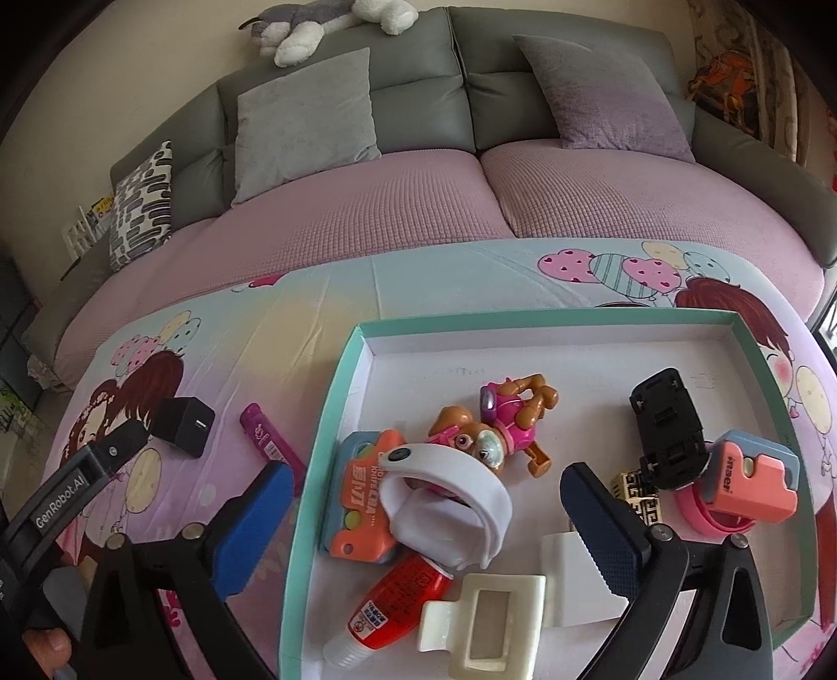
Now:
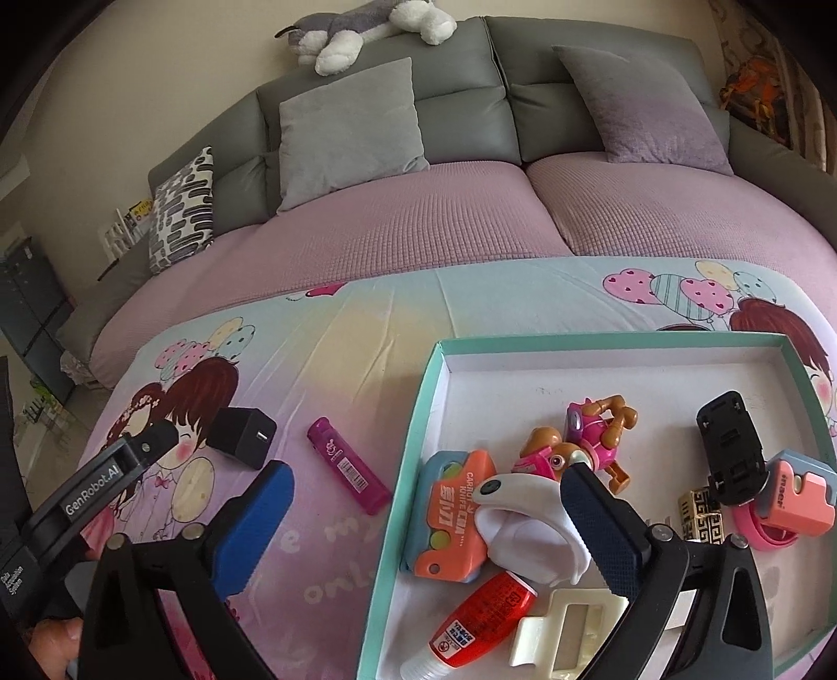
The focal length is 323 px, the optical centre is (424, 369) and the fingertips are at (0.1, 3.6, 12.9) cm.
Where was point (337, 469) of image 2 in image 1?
[264, 452]
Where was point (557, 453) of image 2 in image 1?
[464, 433]
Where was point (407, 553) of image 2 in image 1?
[324, 533]
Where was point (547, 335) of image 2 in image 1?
[469, 313]
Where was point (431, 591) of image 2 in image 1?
[346, 571]
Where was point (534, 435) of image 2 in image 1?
[443, 414]
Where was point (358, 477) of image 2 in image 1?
[281, 460]
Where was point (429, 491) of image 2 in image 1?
[343, 472]
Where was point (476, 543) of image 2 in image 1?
[385, 523]
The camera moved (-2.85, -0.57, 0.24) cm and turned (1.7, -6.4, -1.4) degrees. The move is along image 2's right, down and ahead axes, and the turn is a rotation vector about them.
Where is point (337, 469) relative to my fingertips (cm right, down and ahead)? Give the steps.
Same point in image 1: (264, 452)
Lens distortion: too large to triangulate
Depth by eye ~ 19.2 cm
Right of the camera ~ -5.5 cm
Down from the camera ~ 6.3 cm
From the fingertips = (right, down, depth) - fingertips = (-5.5, 6.3, 19.2) - (0.1, 3.6, 12.9) = (-5.6, 2.7, 6.3) cm
Would closing now pinch that exact spot? no
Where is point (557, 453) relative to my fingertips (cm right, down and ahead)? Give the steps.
Same point in image 1: (464, 433)
Lens distortion: too large to triangulate
Depth by eye ~ 13.7 cm
Right of the camera ~ 6.2 cm
Down from the camera ~ 3.9 cm
From the fingertips = (right, down, depth) - fingertips = (6.2, 3.9, 13.7) - (0.1, 3.6, 12.9) = (6.1, 0.3, 0.8) cm
Would closing now pinch that exact spot? no
